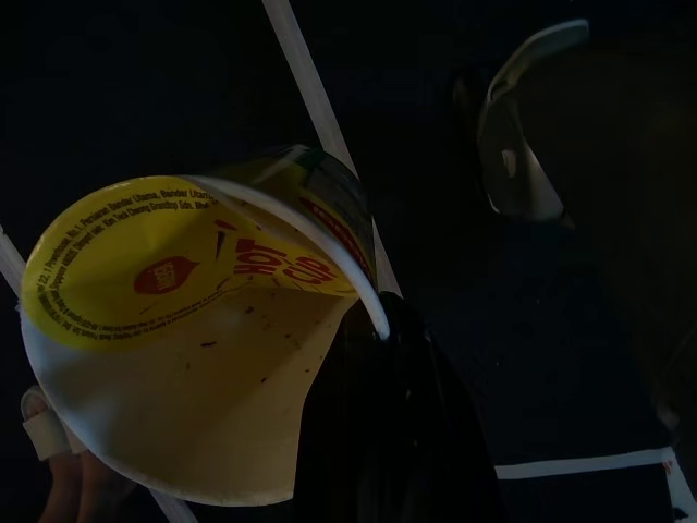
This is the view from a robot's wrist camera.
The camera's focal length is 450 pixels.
i need the depth for point 182,67
Roughly is fine.

Around 57 centimeters.

i need the depth for point 182,149
Roughly is fine.

Around 61 centimeters.

i need the depth for point 41,416
Roughly is fine.

Around 80 centimeters.

i need the depth for point 465,26
Roughly is fine.

Around 50 centimeters.

i need the depth for point 43,284
Roughly is fine.

Around 9 centimeters.

i need the depth for point 93,326
Roughly is fine.

Around 11 centimeters.

